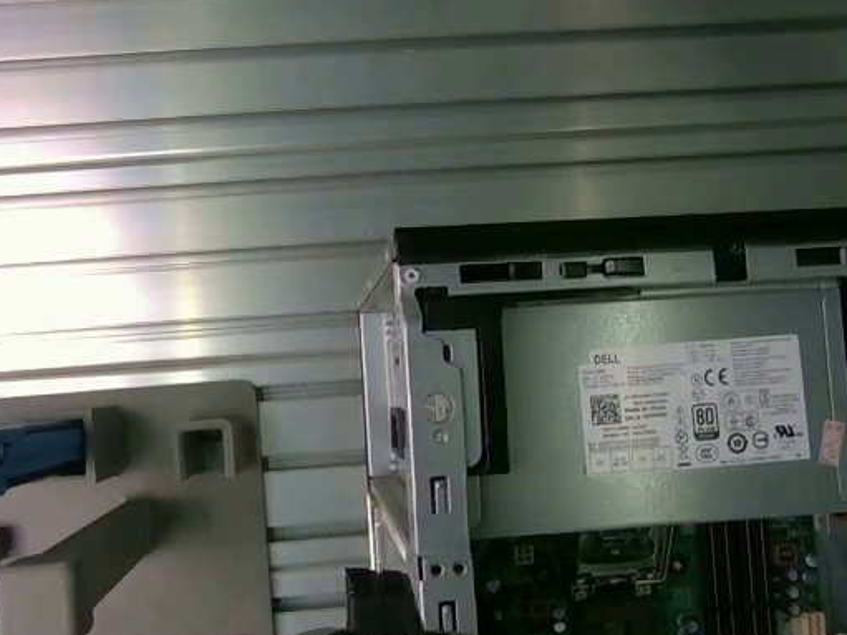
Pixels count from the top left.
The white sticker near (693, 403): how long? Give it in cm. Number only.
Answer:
7.7
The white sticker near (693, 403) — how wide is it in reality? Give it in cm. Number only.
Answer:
4.2
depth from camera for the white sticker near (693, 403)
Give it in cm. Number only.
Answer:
21.9
